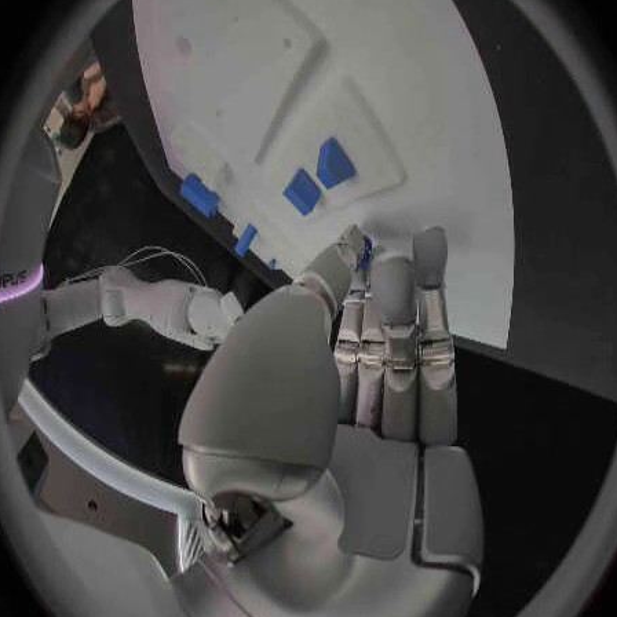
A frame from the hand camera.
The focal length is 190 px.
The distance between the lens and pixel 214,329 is 34 centimeters.
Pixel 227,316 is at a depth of 34 centimeters.
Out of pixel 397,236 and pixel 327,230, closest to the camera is pixel 397,236.
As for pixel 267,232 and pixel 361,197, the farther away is pixel 267,232.
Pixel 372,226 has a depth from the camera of 13 centimeters.
